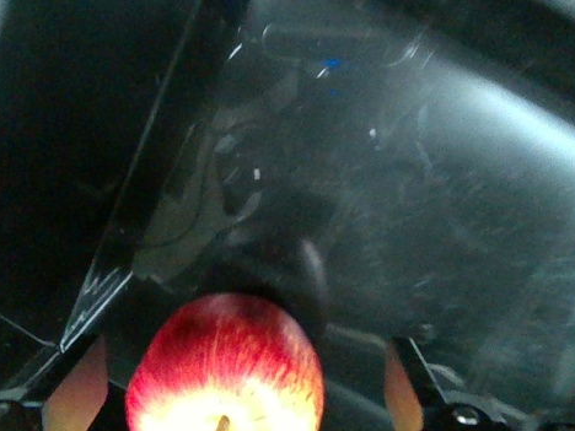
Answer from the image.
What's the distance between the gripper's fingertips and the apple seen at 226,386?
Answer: 0.010 meters
